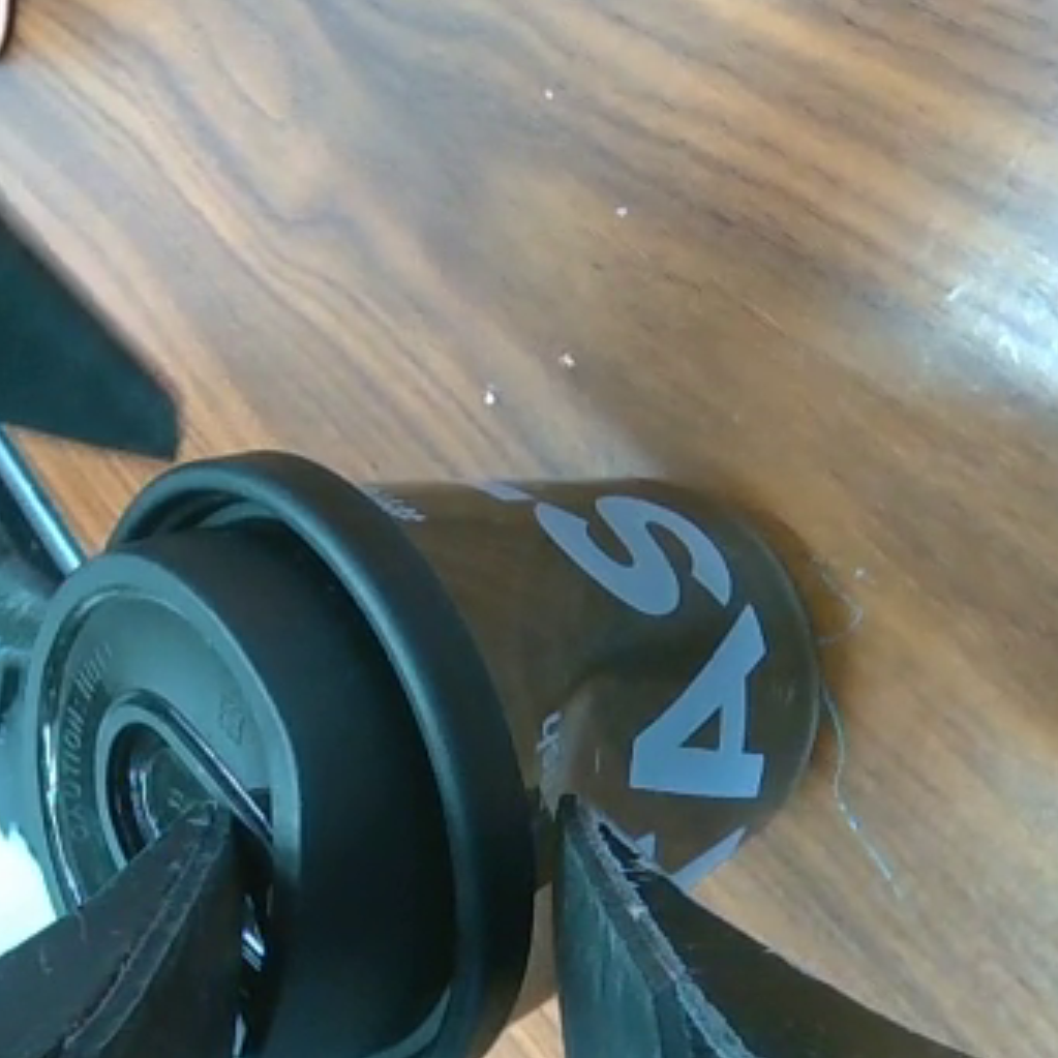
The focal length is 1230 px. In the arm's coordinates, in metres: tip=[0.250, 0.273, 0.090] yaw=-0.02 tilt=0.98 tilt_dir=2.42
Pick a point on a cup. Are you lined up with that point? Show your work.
Cup: pixel (671, 662)
Going straight down, the gripper lands at: (795, 685)
Error right in the image ≈ 0.010 m (measured in the arm's xy plane; from this camera angle, the point appears left of the landing spot)
Error up in the image ≈ 0.016 m
Image right, in the arm's axes = (cos(yaw), sin(yaw)) = (cos(-0.02), sin(-0.02)) = (1.000, -0.020)
Image up, in the arm's axes = (-sin(yaw), cos(yaw)) = (0.020, 1.000)
Move = error right * image right + error up * image up = 0.010 * (1.000, -0.020) + 0.016 * (0.020, 1.000) = (0.010, 0.016) m
New position = tip + move = (0.250, 0.273) + (0.010, 0.016) = (0.260, 0.289) m
Length of the move = sqrt(0.010^2 + 0.016^2) = 0.019 m
Lined up (within 0.02 m)? 0.019 < 0.02, so yes
